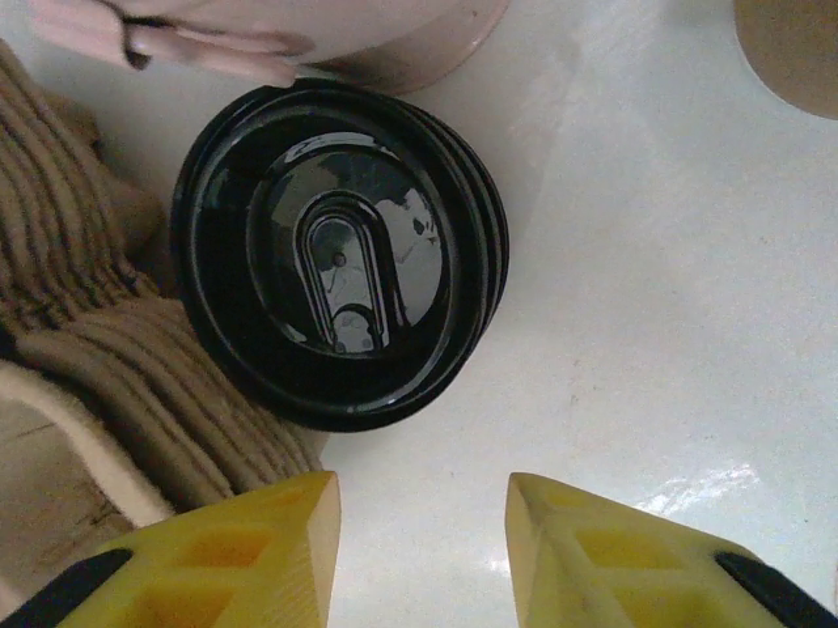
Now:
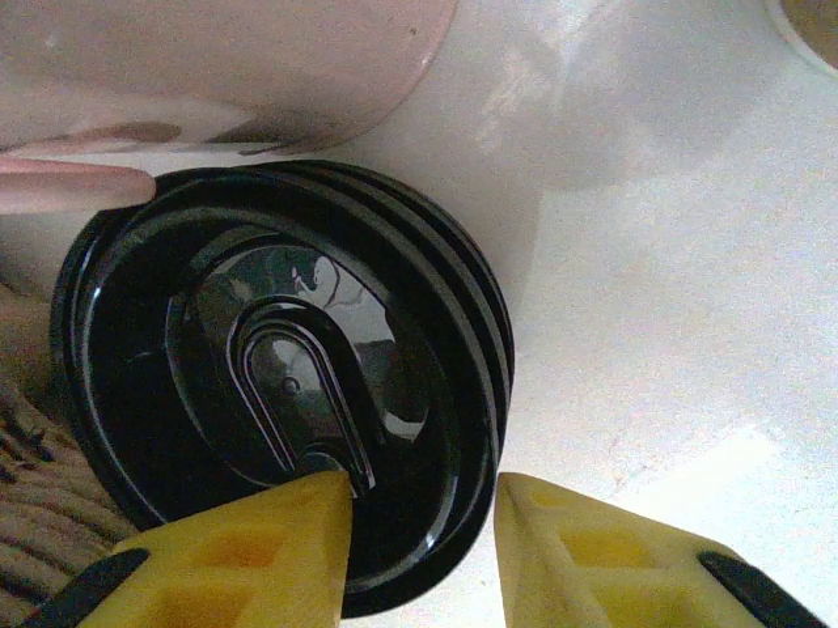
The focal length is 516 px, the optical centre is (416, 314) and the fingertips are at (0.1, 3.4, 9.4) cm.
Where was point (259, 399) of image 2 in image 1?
[312, 263]
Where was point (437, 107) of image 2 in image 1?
[483, 82]
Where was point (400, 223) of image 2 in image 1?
[456, 157]
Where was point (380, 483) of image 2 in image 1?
[390, 344]
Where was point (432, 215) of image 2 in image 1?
[475, 159]
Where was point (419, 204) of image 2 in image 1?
[466, 148]
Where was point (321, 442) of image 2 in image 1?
[353, 306]
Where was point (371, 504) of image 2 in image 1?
[373, 359]
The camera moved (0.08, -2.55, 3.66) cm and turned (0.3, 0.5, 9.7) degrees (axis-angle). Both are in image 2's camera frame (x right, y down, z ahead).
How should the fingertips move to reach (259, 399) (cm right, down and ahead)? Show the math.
Match in image 1: (312, 263)
Lens distortion: small
Without the rotation = (312, 263) rotated by (-0.3, -0.5, -9.7) degrees = (300, 284)
Parallax in y = 284 - 399 = -115 px
Pixels from centre = 284 - 314 = -30 px
Depth = (focal length · move down - pixels from centre · move ahead) / parallax = (516 · (-2.55) - (-30) · 3.66) / (-115) = (-1315.8 - (-109.8)) / (-115) = -1206 / (-115) = 10.5 cm
Right of the camera = (x - centre x) · depth / focal length = (259 - 416) · 10.5 / 516 = -3.2 cm
Down from the camera = (y - centre y) · depth / focal length = (399 - 314) · 10.5 / 516 = 1.7 cm
From the fingertips = (right, down, depth) - fingertips = (-3.2, 1.7, 10.5) - (0.1, 3.4, 9.4) = (-3.3, -1.7, 1.1) cm
Would closing now pinch that exact spot? no
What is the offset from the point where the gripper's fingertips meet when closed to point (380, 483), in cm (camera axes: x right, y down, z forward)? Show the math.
Match in image 1: (390, 344)
Lens distortion: small
Without the rotation = (390, 344) rotated by (-0.3, -0.5, -9.7) degrees = (391, 351)
Parallax in y = 351 - 483 = -132 px
Pixels from centre = 351 - 314 = 37 px
Depth = (focal length · move down - pixels from centre · move ahead) / parallax = (516 · (-2.55) - 37 · 3.66) / (-132) = (-1315.8 - 135.42) / (-132) = -1451.22 / (-132) = 11.0 cm
Right of the camera = (x - centre x) · depth / focal length = (380 - 416) · 11.0 / 516 = -0.8 cm
Down from the camera = (y - centre y) · depth / focal length = (483 - 314) · 11.0 / 516 = 3.6 cm
From the fingertips = (right, down, depth) - fingertips = (-0.8, 3.6, 11.0) - (0.1, 3.4, 9.4) = (-0.9, 0.2, 1.6) cm
Would closing now pinch that exact spot? maybe
